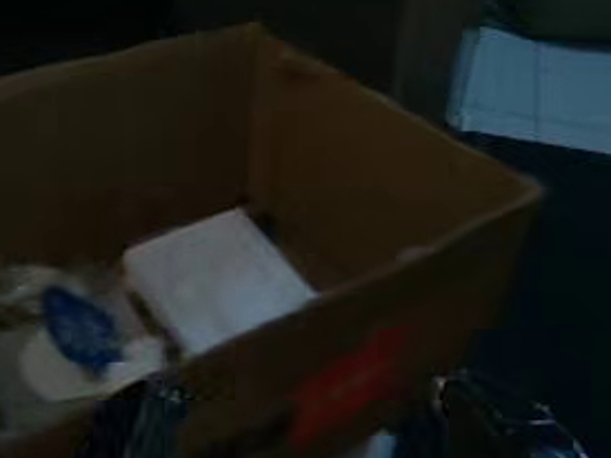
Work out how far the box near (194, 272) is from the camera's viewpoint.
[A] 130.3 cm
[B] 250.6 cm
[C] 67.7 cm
[C] 67.7 cm
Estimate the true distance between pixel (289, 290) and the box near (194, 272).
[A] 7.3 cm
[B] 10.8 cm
[A] 7.3 cm
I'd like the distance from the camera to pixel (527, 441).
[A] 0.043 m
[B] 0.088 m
[B] 0.088 m
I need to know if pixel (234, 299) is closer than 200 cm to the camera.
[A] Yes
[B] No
[A] Yes
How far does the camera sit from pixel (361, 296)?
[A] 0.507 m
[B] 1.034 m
[A] 0.507 m
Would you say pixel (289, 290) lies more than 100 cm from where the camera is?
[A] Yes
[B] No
[B] No
